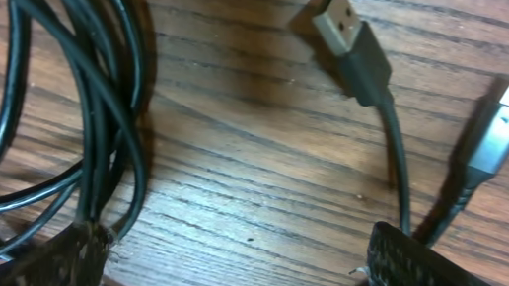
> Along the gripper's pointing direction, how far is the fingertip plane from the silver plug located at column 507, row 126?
14 mm.
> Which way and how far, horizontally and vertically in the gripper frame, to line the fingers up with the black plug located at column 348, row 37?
Right 28 mm / up 56 mm.
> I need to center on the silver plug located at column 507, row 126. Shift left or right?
Right.
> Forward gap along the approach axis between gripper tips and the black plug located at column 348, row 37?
13 mm.
